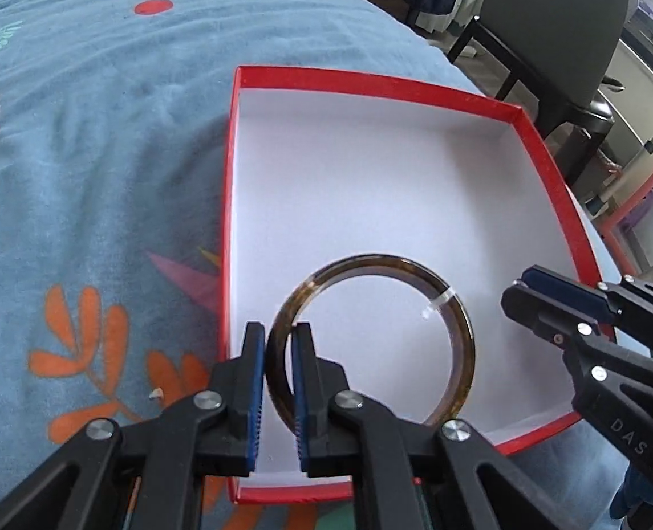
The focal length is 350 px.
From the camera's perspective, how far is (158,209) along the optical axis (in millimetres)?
159

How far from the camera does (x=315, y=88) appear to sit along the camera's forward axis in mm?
199

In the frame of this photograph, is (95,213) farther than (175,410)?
Yes

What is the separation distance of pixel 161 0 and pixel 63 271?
0.338m

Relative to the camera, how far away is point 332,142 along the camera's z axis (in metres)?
0.199

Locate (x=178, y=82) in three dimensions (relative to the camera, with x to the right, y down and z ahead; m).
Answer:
(-0.101, -0.128, 0.205)

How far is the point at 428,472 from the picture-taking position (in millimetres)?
70

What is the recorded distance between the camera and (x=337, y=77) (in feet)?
0.641

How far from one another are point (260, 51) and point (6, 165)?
0.209 m

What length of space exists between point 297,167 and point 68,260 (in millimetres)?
130

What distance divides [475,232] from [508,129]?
0.340ft

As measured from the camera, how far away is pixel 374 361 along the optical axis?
0.499 feet

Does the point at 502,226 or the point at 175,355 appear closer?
the point at 175,355

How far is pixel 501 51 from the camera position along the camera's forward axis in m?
0.715

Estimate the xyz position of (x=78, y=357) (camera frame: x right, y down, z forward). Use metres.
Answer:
(-0.101, 0.041, 0.115)

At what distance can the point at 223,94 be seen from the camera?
207 mm

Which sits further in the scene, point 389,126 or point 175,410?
point 389,126

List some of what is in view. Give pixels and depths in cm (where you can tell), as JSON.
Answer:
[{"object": "chair", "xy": [563, 5]}, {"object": "red box", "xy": [398, 82], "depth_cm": 19.6}, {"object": "dark brown bangle", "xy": [455, 313]}]
